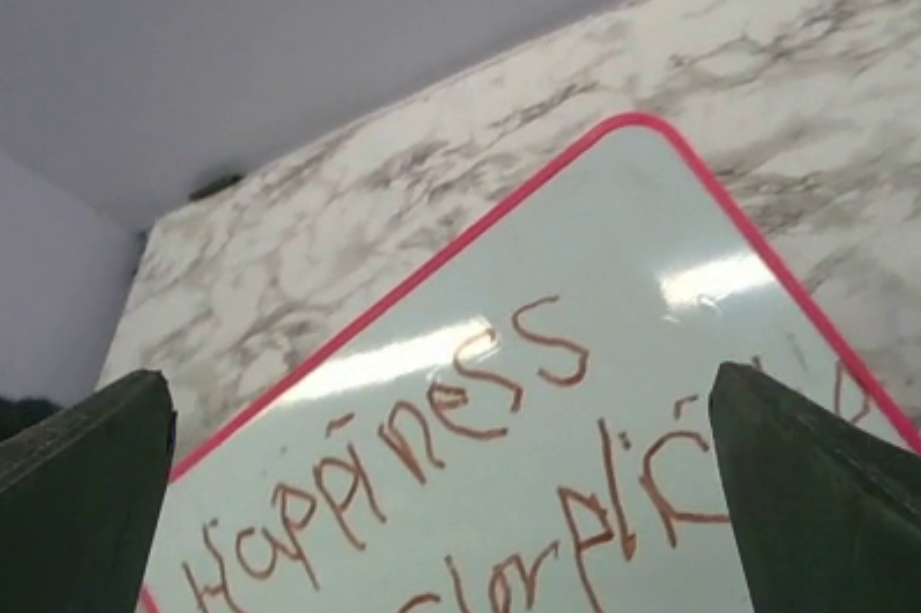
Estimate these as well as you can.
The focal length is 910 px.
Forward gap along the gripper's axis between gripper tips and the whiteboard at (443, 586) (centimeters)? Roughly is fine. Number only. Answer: 7
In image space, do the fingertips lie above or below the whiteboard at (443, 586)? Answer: above
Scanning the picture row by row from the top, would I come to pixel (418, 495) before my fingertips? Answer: no
